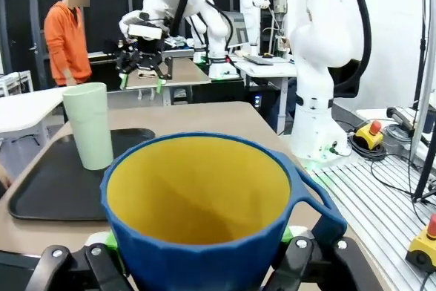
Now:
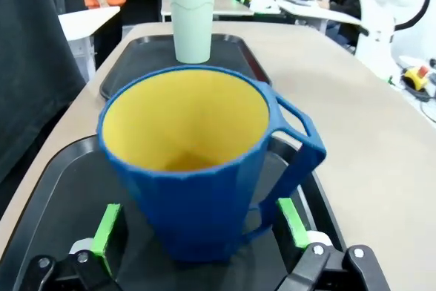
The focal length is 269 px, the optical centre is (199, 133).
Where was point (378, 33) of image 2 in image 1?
[313, 100]
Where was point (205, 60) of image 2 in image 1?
[108, 164]
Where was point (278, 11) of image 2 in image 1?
[236, 75]
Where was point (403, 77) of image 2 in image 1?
[354, 137]
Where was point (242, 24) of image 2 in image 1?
[172, 109]
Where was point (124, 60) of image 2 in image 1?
[41, 165]
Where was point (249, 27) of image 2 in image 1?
[177, 111]
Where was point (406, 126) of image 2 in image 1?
hidden
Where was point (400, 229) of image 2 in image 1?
out of view
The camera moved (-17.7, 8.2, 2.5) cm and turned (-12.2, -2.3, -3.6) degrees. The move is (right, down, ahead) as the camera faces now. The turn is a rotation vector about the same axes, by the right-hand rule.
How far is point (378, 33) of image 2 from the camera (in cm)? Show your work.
Same point in image 1: (313, 100)
Lens distortion: too large to triangulate
Depth by eye ~ 65.0 cm
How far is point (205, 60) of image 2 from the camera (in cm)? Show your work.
Same point in image 1: (108, 164)
Lens distortion: too large to triangulate
Depth by eye ~ 50.7 cm
